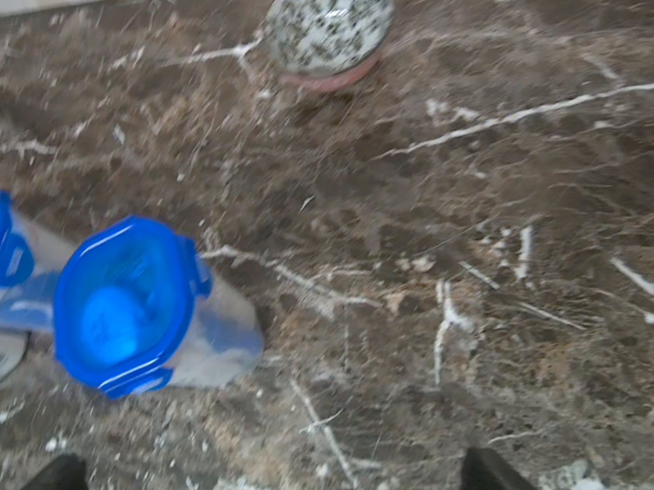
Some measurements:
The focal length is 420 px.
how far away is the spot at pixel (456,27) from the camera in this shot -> ~0.407m
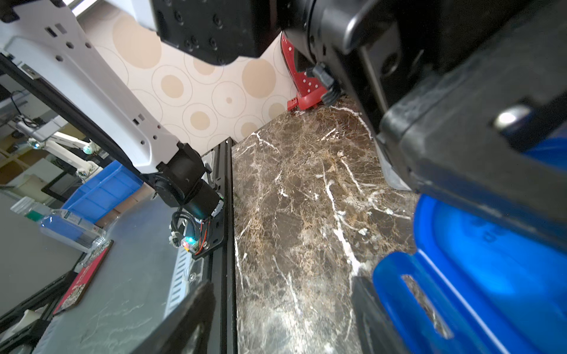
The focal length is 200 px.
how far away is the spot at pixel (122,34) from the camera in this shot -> ~0.487m
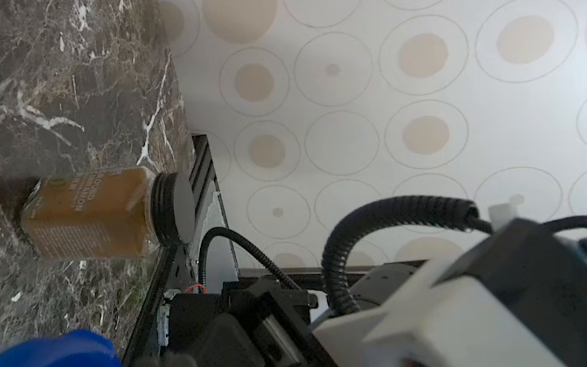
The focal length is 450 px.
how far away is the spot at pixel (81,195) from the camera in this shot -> ~0.259m
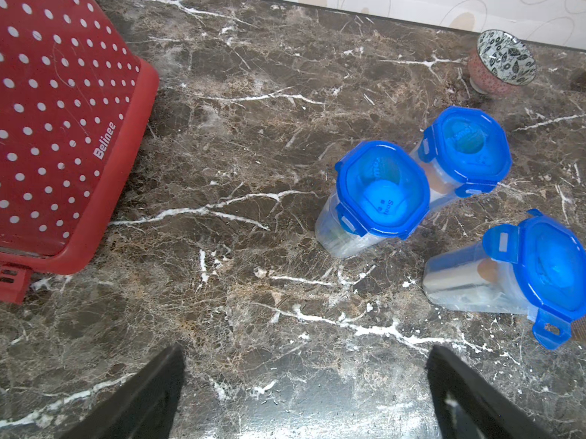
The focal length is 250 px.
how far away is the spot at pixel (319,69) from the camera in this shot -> ~0.438m
